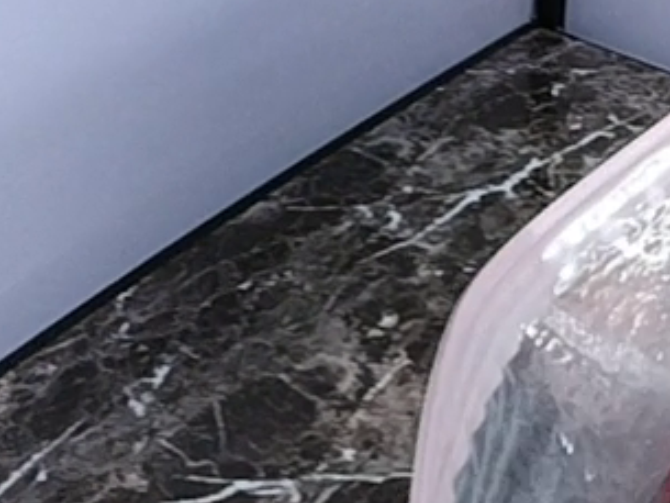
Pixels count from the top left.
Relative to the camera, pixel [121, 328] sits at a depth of 53cm.
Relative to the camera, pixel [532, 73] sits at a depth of 74cm.
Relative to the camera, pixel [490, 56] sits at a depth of 77cm.
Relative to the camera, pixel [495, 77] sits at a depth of 74cm.
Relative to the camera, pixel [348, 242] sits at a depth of 57cm.
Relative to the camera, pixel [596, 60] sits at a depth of 75cm.
